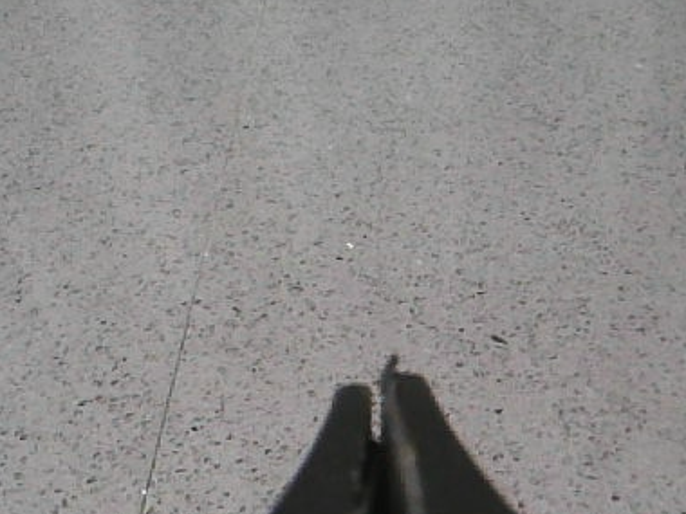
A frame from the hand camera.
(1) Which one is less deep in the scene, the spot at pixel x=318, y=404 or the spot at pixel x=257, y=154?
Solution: The spot at pixel x=318, y=404
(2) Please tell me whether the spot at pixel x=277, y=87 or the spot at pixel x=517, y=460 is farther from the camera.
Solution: The spot at pixel x=277, y=87
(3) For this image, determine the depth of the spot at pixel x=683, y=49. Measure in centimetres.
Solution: 48.6 cm
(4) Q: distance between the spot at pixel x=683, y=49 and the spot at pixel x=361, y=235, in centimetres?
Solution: 23.0 cm
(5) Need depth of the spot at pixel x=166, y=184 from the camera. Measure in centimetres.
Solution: 42.6 cm
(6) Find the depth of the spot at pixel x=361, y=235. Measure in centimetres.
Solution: 39.1 cm
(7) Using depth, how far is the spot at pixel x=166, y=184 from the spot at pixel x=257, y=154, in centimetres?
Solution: 4.7 cm
